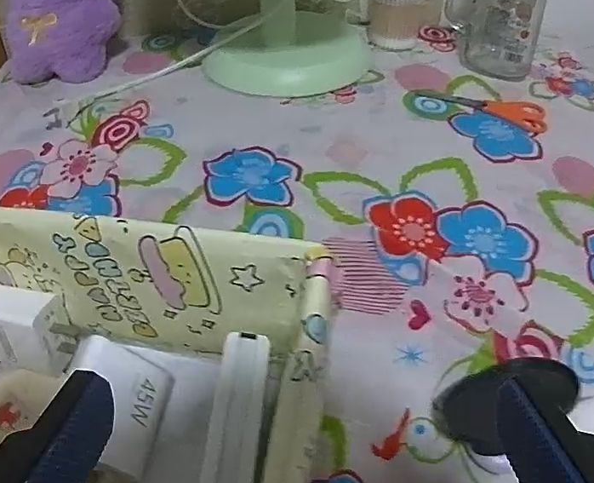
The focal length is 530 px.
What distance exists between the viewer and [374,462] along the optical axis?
237 millimetres

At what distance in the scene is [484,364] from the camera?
271 millimetres

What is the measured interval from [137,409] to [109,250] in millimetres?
73

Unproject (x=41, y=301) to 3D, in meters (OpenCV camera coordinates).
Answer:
(-0.127, 0.030, 0.237)

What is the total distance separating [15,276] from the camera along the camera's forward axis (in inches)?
9.68

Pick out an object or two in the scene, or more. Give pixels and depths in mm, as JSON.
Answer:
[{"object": "dark round disc", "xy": [469, 411], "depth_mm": 232}, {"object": "white remote", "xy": [231, 471], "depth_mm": 185}, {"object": "yellow cartoon-print fabric basket", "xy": [104, 267], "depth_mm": 226}]

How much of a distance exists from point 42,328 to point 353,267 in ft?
0.595

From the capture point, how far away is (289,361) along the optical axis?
171 millimetres

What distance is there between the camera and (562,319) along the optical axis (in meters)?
0.290

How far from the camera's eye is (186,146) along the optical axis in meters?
0.417

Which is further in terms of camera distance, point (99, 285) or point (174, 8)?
point (174, 8)

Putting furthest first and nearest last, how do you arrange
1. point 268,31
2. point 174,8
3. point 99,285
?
point 174,8, point 268,31, point 99,285

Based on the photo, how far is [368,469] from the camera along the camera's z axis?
9.21 inches

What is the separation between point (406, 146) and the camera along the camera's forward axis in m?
0.411

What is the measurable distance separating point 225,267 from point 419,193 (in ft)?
0.667

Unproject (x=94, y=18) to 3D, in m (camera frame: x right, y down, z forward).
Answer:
(-0.207, -0.226, 0.470)

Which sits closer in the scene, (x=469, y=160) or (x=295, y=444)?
(x=295, y=444)

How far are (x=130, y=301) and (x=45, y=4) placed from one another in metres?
0.378
